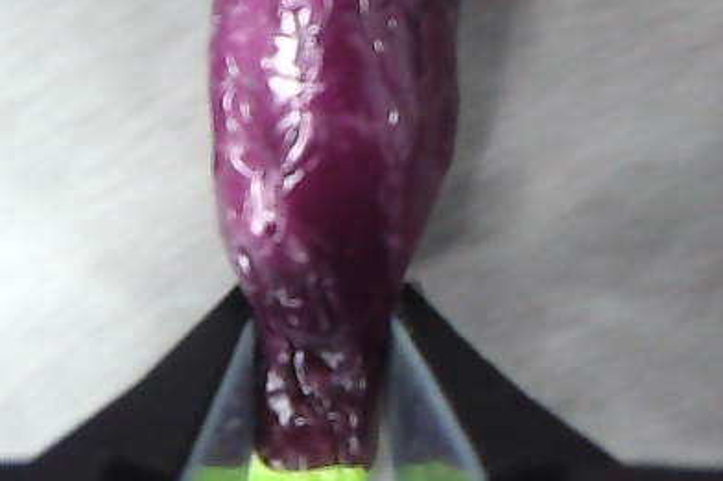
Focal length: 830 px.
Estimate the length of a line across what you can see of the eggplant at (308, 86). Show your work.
True span ≈ 3.2 cm
Edges: (211, 86), (456, 86)
Apparent span = 456 - 211 = 245 px
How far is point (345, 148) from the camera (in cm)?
10.0
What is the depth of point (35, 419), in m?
0.14
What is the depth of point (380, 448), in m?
0.14
